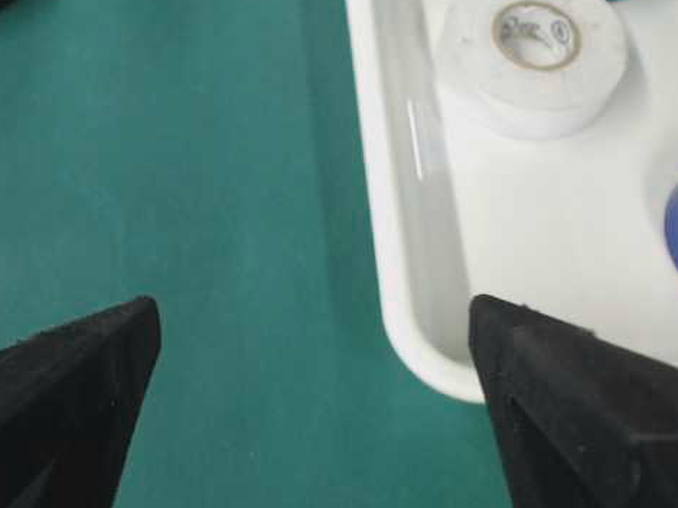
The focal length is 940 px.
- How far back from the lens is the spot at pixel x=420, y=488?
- The distance from the camera to the spot at pixel x=420, y=488 is 31.1 cm.
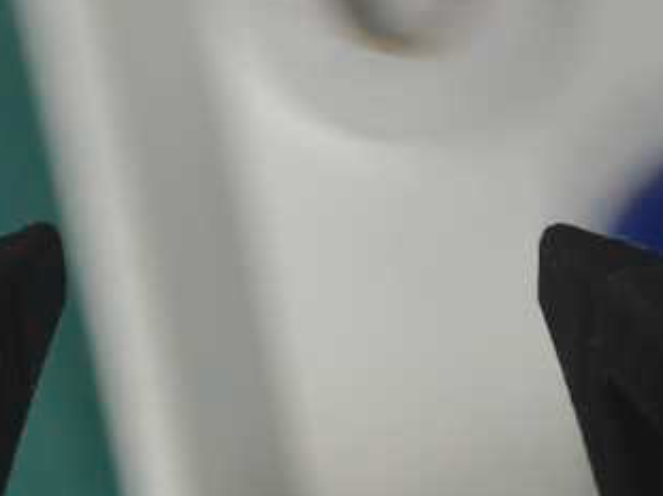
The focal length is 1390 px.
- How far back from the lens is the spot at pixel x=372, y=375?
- The distance from the camera to the spot at pixel x=372, y=375 is 34.8 cm.
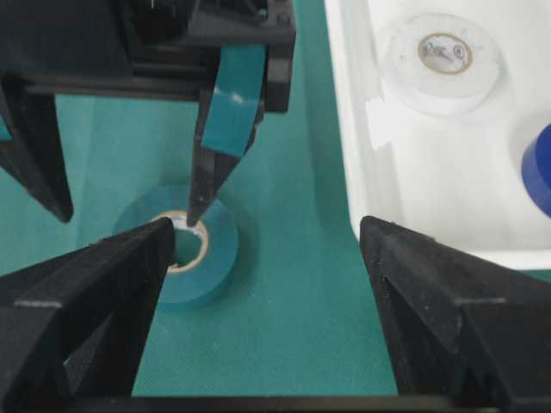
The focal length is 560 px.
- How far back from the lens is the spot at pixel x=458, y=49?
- The distance from the camera to the spot at pixel x=458, y=49 is 37.6 cm.
